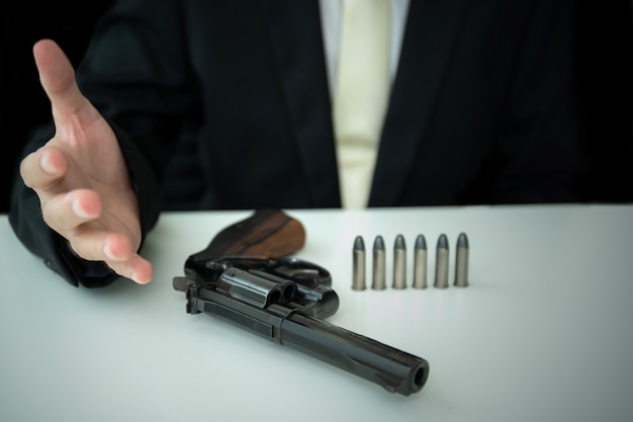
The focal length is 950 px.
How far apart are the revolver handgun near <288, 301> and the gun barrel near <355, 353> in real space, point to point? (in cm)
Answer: It's about 8.1 cm.
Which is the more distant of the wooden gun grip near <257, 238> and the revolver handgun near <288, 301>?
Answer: The wooden gun grip is the farther one.
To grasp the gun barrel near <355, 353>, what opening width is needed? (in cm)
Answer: Around 2.1 cm across.
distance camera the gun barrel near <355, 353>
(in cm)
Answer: Close to 52.6 cm.
